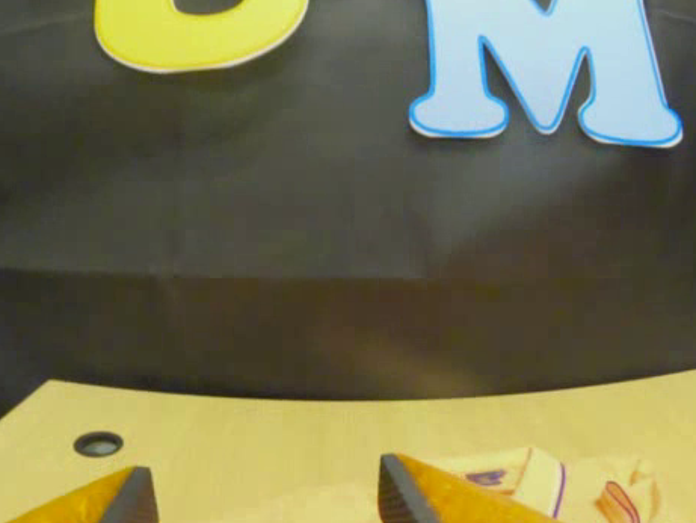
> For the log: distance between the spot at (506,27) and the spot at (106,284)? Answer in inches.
26.3
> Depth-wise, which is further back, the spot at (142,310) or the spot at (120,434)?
spot at (142,310)
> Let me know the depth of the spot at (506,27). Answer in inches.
21.7
